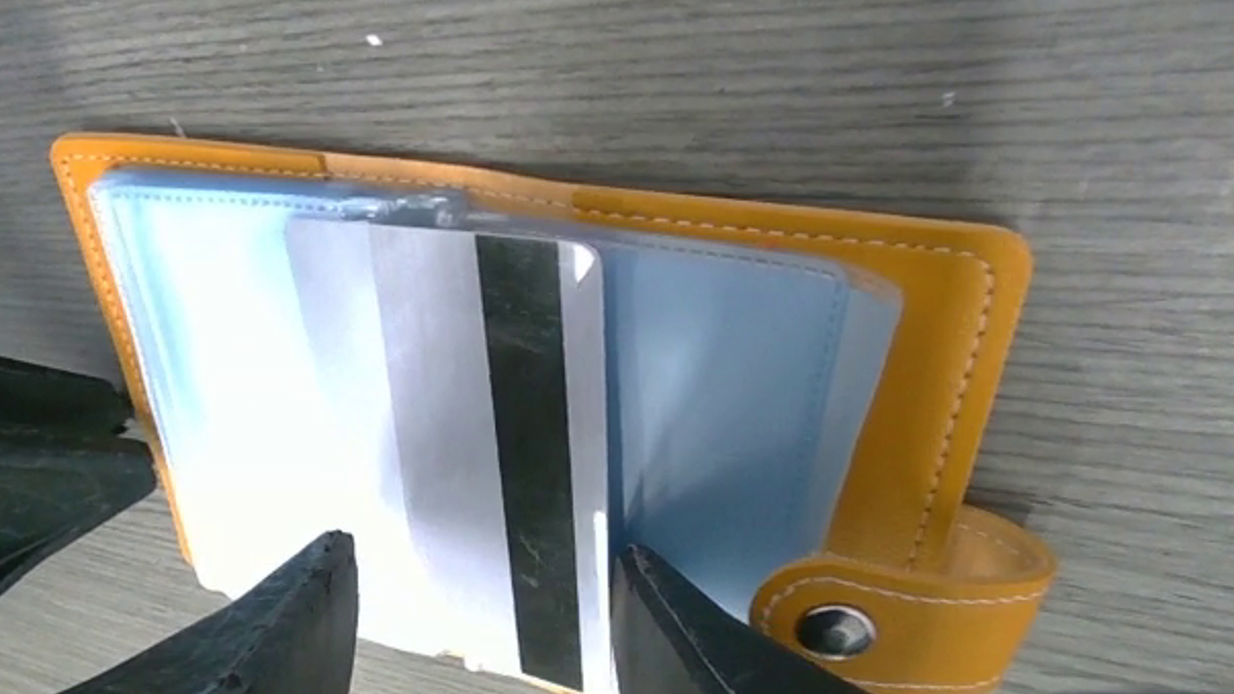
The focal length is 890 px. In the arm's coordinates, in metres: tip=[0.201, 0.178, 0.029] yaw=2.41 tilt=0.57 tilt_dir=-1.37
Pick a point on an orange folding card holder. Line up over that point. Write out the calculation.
Orange folding card holder: pixel (962, 588)
Spot straight below the gripper: (497, 542)
Gap right in the picture: about 0.070 m
Gap up in the picture: about 0.020 m (as if seen from straight overhead; perspective puts the point's pixel below the landing spot)
Picture right, in the arm's axes = (cos(yaw), sin(yaw)) = (cos(2.41), sin(2.41)) = (-0.744, 0.668)
Picture up, in the arm's axes = (-sin(yaw), cos(yaw)) = (-0.668, -0.744)
Move = gap right * picture right + gap up * picture up = 0.070 * (-0.744, 0.668) + 0.020 * (-0.668, -0.744) = (-0.065, 0.032) m
New position = tip + move = (0.201, 0.178) + (-0.065, 0.032) = (0.136, 0.210) m
Distance to move = sqrt((-0.065)^2 + 0.032^2) = 0.072 m
Lined up before moving (within 0.02 m)? 0.072 >= 0.02, so no
